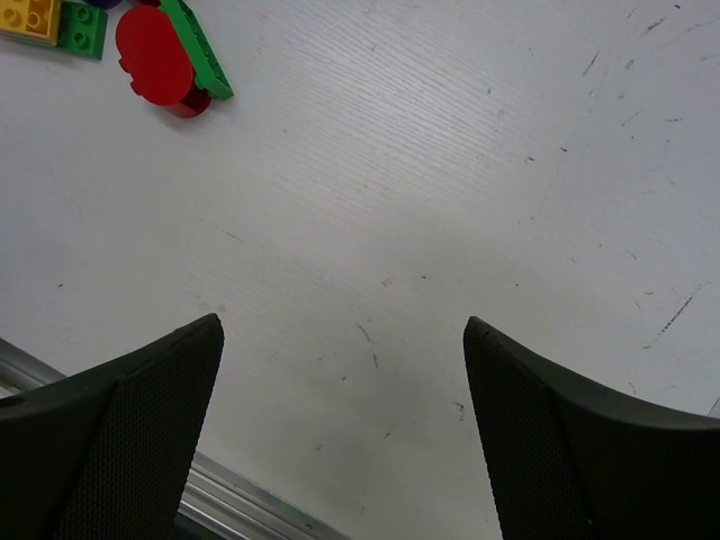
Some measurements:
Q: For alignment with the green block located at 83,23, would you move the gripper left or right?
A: left
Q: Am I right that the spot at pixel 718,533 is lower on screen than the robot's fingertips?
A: yes
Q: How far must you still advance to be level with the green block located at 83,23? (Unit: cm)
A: 23.4cm
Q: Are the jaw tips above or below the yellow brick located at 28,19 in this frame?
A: below
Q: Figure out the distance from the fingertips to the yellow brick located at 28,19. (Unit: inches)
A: 11.8in
